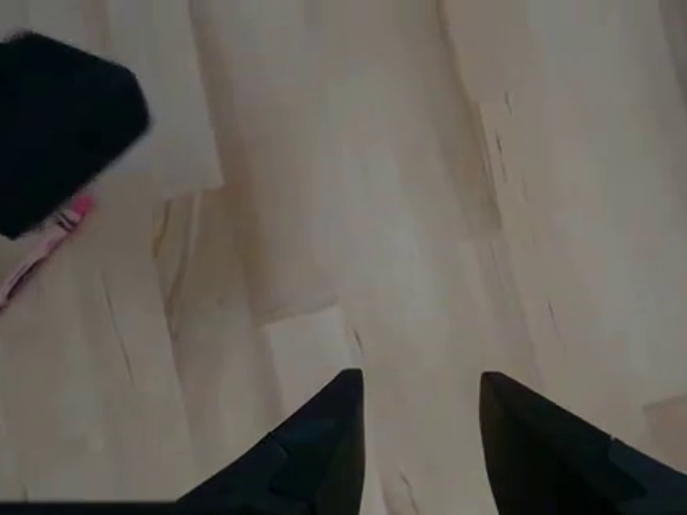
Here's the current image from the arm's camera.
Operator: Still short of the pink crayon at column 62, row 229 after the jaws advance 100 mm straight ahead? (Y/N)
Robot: Y
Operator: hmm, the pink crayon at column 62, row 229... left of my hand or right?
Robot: left
